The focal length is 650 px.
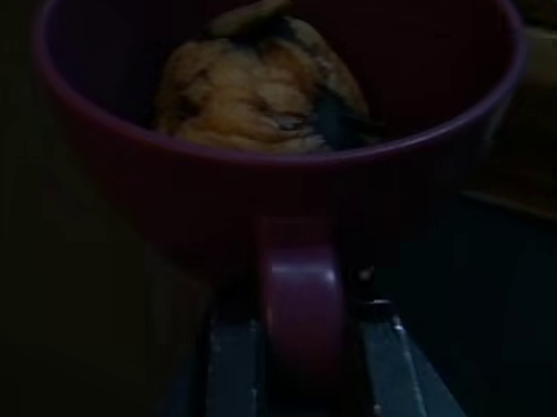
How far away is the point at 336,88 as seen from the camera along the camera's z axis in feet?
0.482

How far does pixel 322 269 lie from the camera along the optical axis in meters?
0.090

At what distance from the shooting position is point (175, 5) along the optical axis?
0.534 ft

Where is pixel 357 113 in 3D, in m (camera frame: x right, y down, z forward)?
(0.017, -0.021, 0.146)

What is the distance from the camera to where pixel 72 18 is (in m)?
0.134

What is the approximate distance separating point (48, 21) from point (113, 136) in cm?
4.1

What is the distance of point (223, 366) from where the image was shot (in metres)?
0.082

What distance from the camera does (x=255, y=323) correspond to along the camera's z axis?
0.291 ft

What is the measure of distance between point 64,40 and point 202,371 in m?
0.080

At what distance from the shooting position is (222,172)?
0.091 m

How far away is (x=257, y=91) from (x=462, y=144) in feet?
0.174

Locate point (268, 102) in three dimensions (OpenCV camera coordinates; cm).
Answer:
(-0.2, -2.3, 13.9)

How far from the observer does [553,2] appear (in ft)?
3.587

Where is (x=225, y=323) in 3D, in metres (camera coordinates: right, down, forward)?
(-0.007, 0.016, 0.089)

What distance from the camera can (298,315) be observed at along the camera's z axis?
0.282 feet

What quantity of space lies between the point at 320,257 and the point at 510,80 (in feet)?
0.152
